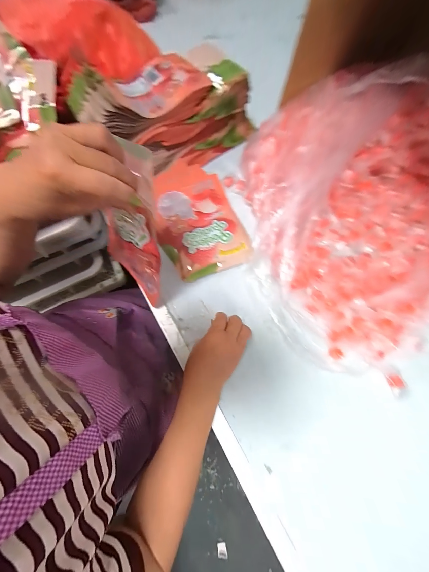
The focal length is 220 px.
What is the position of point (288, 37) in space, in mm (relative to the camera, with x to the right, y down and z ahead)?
(233, -790, 719)

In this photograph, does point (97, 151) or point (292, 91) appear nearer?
point (97, 151)

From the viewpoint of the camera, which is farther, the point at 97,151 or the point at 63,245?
the point at 63,245

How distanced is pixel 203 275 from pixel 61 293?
0.421 metres

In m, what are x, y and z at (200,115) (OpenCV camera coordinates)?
(-0.030, -0.345, 0.445)

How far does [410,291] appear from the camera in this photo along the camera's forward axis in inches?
14.96

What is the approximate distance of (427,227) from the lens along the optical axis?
0.444 meters

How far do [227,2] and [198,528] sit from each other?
1649 millimetres

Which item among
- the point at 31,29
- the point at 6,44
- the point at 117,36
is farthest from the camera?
the point at 117,36

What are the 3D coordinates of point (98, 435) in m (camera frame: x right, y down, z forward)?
(-0.119, 0.152, 0.212)

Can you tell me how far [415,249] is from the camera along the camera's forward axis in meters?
0.445

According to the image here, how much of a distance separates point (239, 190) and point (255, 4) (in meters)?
0.557

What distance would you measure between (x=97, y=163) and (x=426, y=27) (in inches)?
25.47

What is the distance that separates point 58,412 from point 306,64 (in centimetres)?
65.0

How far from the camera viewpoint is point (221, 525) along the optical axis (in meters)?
0.773

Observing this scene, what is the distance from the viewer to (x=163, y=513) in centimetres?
25.0

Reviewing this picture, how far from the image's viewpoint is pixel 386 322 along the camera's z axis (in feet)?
1.203

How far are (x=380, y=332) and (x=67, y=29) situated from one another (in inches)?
30.12

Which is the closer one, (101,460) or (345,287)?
(101,460)

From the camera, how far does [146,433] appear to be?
345mm

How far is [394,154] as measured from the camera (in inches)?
16.79

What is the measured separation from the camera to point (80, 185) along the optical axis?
17.8cm

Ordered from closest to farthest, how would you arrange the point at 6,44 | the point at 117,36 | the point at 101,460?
the point at 101,460 < the point at 6,44 < the point at 117,36
